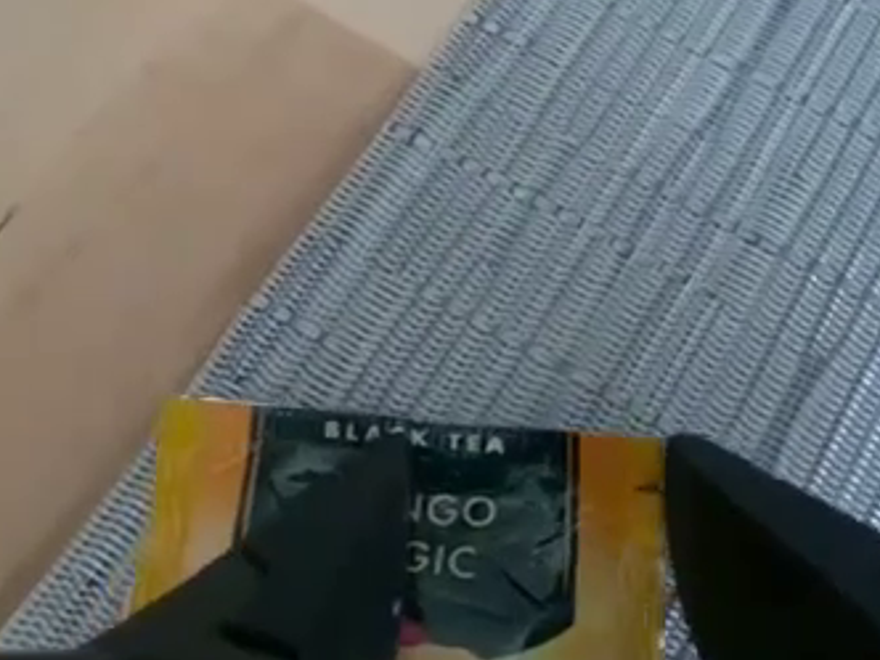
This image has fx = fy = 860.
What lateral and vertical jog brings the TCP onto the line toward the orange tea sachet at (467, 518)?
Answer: 11 mm to the left, 9 mm down
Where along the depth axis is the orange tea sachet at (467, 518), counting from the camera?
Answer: ~115 mm
